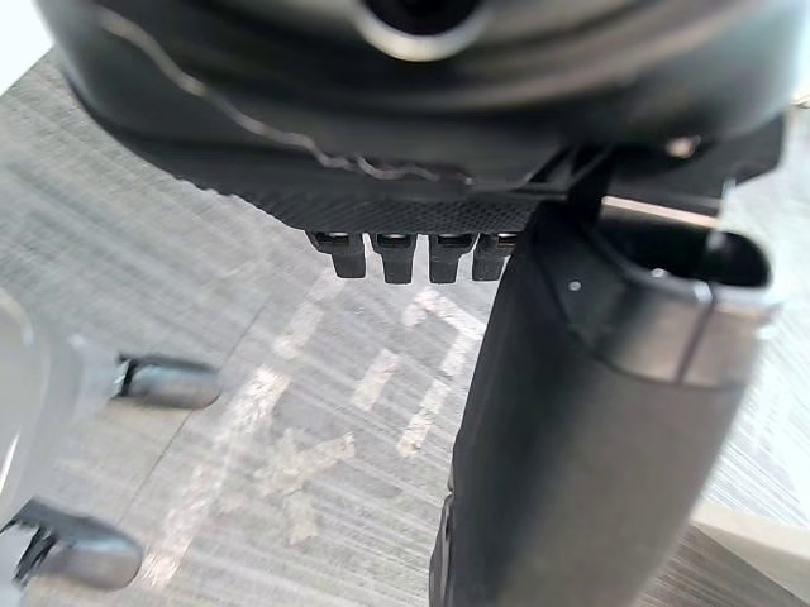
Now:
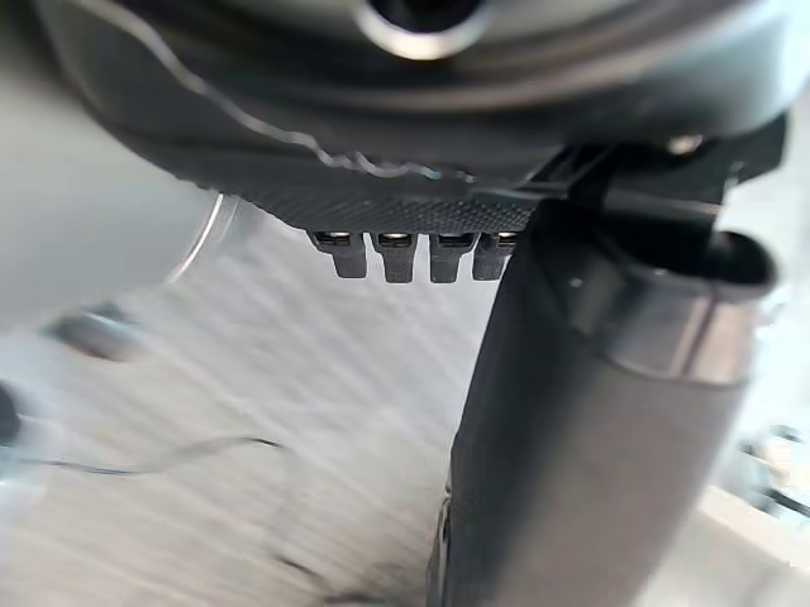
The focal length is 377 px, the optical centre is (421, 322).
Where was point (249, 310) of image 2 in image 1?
[402, 534]
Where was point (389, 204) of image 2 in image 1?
on the gripper
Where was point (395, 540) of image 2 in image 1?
out of view
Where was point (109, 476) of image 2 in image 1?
out of view
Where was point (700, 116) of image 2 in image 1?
on the gripper
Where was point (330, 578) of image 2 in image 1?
out of view
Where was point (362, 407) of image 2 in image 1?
hidden
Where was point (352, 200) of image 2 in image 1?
on the gripper
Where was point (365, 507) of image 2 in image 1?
out of view
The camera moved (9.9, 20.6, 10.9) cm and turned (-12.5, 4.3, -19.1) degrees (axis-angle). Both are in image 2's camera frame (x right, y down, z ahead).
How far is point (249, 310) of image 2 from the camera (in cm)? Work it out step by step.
Same point in image 1: (402, 534)
Lens distortion: small
With the camera's turn undone = (402, 534) rotated by (12.5, -4.3, 19.1) degrees = (326, 419)
Shift in y = 419 - 310 = 109 px
Pixels from centre = 419 - 322 = 97 px
Depth = (focal length * move down - pixels from centre * move ahead) / shift = (377 * 20.6 - 97 * 10.9) / 109 = (7766.2 - 1057.3) / 109 = 6708.9 / 109 = 61.5 cm
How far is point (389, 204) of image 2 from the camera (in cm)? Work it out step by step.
Same point in image 1: it moves with the camera, so can't triangulate
Depth by eye ~ 7.2 cm
